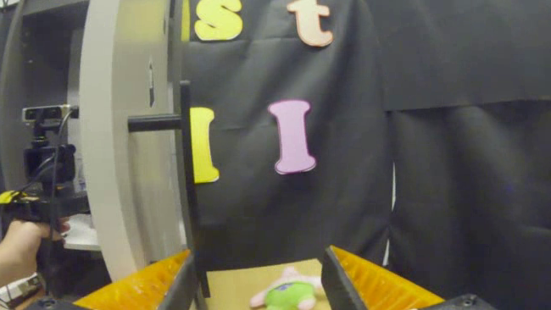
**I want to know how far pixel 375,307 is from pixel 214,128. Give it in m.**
0.902

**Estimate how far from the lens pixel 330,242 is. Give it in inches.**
40.8

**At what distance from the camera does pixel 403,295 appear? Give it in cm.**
9.0

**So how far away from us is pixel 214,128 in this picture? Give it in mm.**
934

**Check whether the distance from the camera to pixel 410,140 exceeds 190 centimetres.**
No

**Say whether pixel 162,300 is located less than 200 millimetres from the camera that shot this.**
Yes

